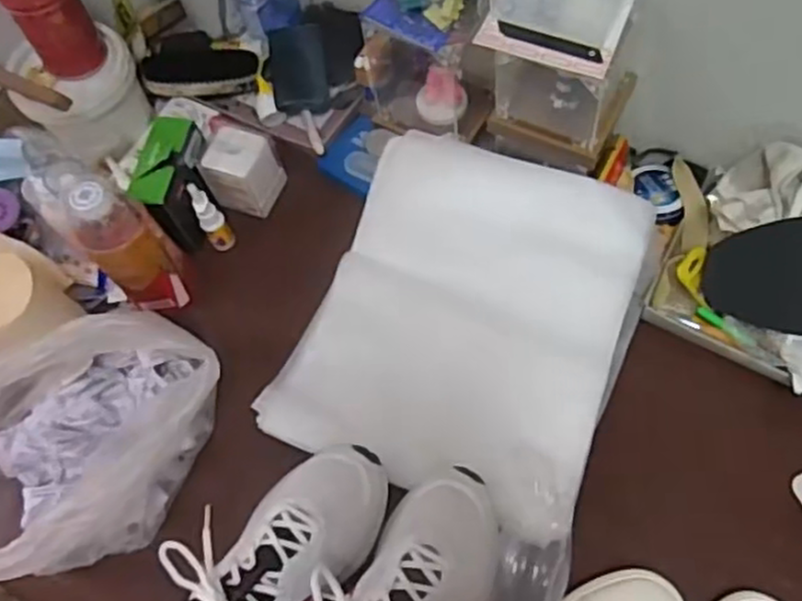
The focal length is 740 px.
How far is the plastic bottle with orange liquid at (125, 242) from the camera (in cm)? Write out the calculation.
Endpoints: (65, 178), (185, 307)
Physical size ~ 17.3 cm
Size in pixels = sqrt((185 - 65)**2 + (307 - 178)**2) = 176 px
Distance = focal length * physical size / size in pixels = 740 * 17.3 / 176 = 72.7 cm
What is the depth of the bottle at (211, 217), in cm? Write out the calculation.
Endpoints: (191, 182), (228, 251)
Physical size ~ 8.4 cm
Size in pixels = sqrt((228 - 191)**2 + (251 - 182)**2) = 78 px
Distance = focal length * physical size / size in pixels = 740 * 8.4 / 78 = 79.7 cm
